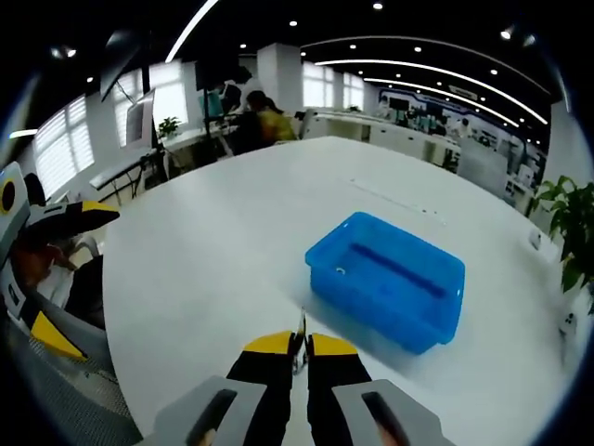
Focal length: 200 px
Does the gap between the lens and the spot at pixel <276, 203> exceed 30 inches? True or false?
false
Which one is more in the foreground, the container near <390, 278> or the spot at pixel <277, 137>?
the container near <390, 278>
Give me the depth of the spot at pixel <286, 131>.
70.0 inches
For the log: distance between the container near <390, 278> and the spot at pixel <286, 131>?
75.7 inches
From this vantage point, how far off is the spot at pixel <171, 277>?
9.2 inches
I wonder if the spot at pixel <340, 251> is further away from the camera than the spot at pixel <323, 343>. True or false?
true
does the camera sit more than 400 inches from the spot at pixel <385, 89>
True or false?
false
